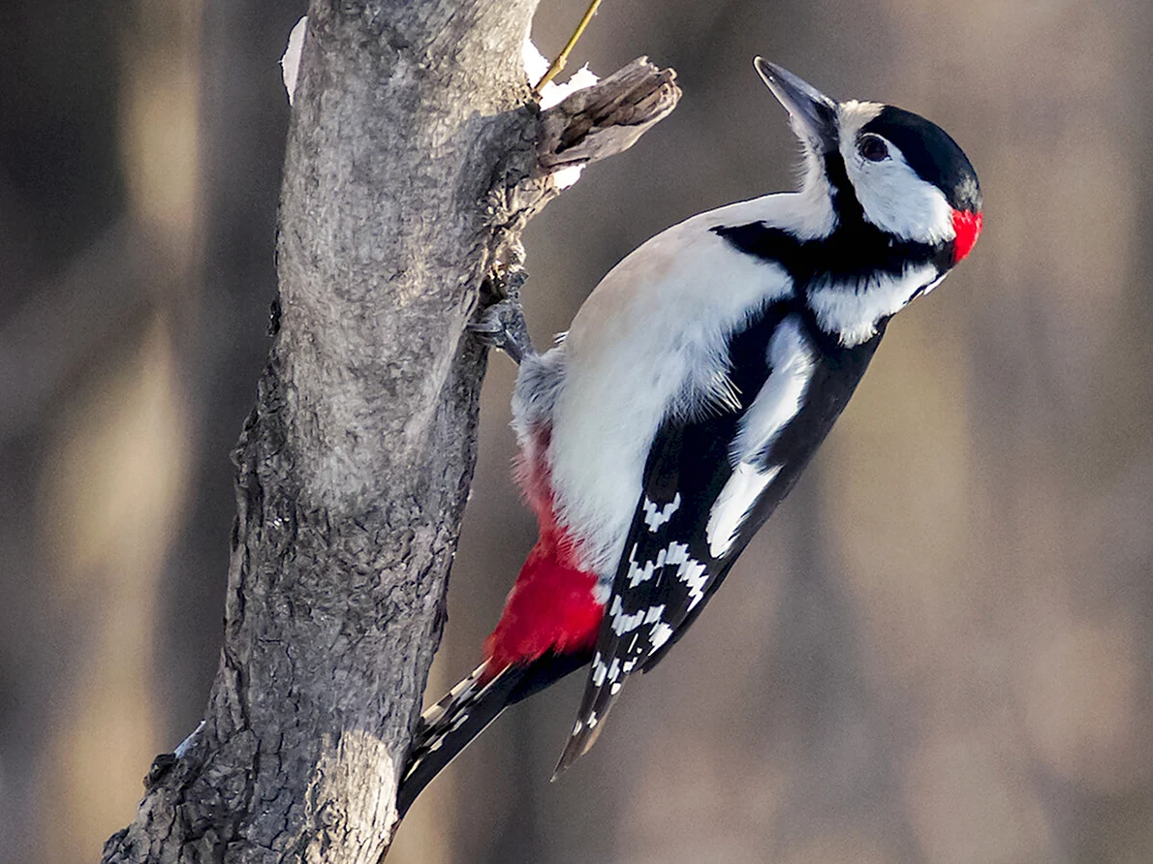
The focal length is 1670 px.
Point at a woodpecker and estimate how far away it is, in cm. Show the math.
Location: (703, 403)
Edge pixels: (404, 807), (911, 115)
Size in the image = sqrt((911 - 404)^2 + (807 - 115)^2) = 858 px
Real size: about 20.0 cm
Distance = focal length * real size / size in the image = 1670 * 20.0 / 858 = 38.9 cm
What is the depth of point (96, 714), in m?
0.452
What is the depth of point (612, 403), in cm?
38.2
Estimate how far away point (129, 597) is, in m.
0.451
